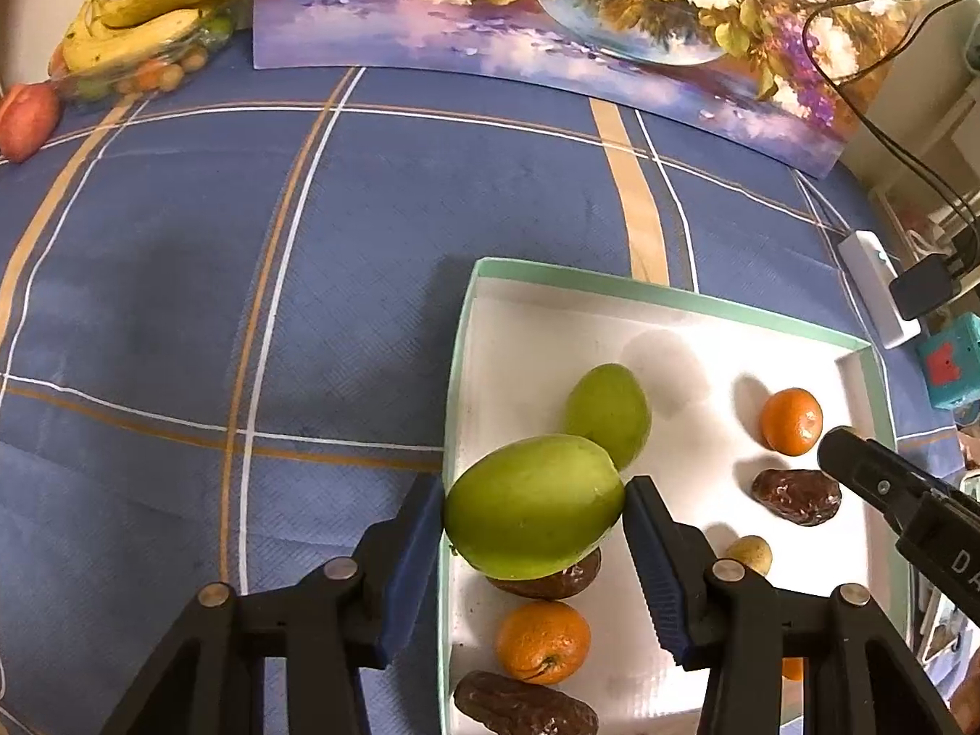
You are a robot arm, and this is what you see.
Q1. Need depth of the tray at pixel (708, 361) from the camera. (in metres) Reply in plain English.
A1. Along the camera's viewing axis, the tray at pixel (708, 361) is 0.245 metres out.

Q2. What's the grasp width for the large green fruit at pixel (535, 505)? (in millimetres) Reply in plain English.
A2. To grasp the large green fruit at pixel (535, 505), the gripper must open about 47 millimetres.

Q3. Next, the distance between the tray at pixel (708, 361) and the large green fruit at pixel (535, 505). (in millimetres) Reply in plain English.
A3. The real-world distance between the tray at pixel (708, 361) and the large green fruit at pixel (535, 505) is approximately 178 millimetres.

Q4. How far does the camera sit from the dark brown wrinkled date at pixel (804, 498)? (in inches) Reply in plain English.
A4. The dark brown wrinkled date at pixel (804, 498) is at a depth of 7.8 inches.

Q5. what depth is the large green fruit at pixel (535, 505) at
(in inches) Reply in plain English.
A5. Seen from the camera, the large green fruit at pixel (535, 505) lies at a depth of 4.1 inches.

